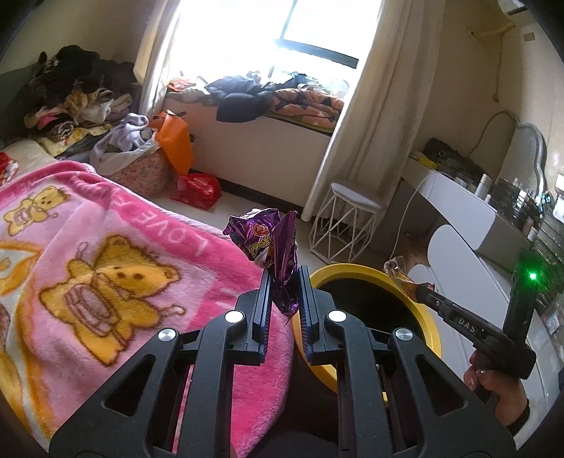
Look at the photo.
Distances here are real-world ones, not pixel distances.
The straight-line distance between the point at (372, 186) and the point at (197, 80) is 1769 millimetres.
The point at (236, 389) lies at roughly 183 millimetres from the camera.
The distance between the lens and the point at (184, 252) is 333 millimetres.
Relative to the camera, the point at (359, 47) sits at a depth of 1507 millimetres.
Along the camera's viewing axis, the point at (372, 186) is 1324 millimetres out.
Out of the point at (197, 80) and the point at (430, 340), closest to the camera is the point at (430, 340).
